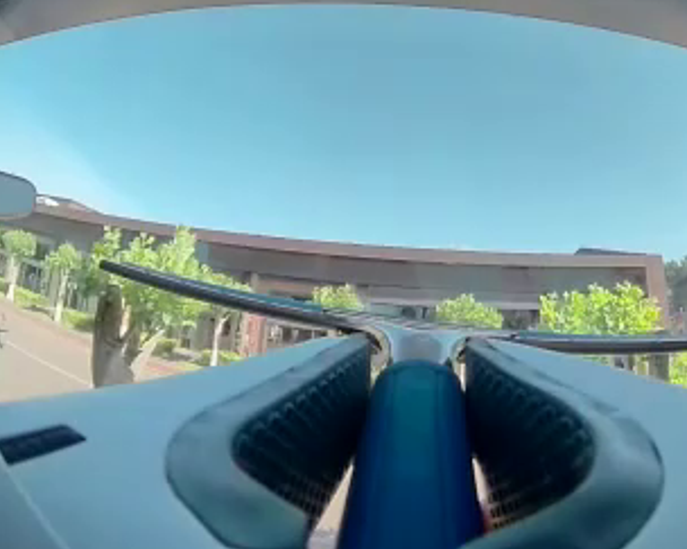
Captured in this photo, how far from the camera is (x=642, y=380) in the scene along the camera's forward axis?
0.199 feet

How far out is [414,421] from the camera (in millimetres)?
94

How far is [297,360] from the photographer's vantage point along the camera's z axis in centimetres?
9.2

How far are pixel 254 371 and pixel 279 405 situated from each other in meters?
0.01

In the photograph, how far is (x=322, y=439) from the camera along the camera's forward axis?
93 mm

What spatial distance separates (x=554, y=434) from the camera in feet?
0.21

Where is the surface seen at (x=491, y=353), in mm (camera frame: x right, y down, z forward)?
(40, 24, 92)

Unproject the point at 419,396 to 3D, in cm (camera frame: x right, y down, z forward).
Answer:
(2.1, 3.7, 10.2)

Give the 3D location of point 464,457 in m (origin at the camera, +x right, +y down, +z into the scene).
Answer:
(0.029, 0.049, 0.084)

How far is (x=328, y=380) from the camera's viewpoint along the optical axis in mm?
92

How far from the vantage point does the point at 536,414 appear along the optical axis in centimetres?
7.1

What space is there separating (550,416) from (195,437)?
70 mm

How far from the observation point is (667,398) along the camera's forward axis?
53 mm

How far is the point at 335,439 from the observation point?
10.0 centimetres
